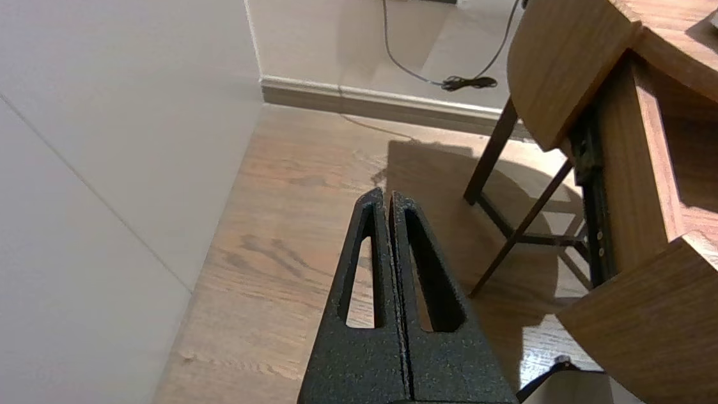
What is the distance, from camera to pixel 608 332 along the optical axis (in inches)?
12.14

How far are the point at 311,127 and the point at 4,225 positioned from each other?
0.85 metres

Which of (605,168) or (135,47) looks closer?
(605,168)

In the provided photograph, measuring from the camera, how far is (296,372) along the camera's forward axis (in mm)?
814

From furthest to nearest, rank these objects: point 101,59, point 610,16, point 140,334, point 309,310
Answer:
point 309,310 → point 140,334 → point 101,59 → point 610,16

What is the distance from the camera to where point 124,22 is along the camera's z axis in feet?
1.75

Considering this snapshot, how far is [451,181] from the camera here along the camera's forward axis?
3.549 feet

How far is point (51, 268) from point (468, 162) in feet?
3.06

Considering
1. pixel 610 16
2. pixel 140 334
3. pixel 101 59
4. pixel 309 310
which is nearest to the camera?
pixel 610 16

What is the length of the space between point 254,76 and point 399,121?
0.41 metres

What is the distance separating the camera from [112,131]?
537 mm

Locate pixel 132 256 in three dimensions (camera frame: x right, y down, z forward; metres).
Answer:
(-0.346, 0.083, 0.626)

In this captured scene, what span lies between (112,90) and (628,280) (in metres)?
0.58

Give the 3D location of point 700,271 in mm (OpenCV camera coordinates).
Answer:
(181, 37, 221)

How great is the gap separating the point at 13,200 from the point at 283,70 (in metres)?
0.82

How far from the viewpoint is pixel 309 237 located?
0.99 m

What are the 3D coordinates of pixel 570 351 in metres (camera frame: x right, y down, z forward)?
(0.433, 0.306, 0.845)

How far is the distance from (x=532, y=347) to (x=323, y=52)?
0.83 meters

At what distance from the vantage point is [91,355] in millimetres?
550

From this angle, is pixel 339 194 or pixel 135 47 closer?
pixel 135 47

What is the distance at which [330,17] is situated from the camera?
971 millimetres

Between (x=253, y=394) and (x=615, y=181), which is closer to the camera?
(x=615, y=181)

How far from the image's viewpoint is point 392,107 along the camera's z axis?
3.786 feet
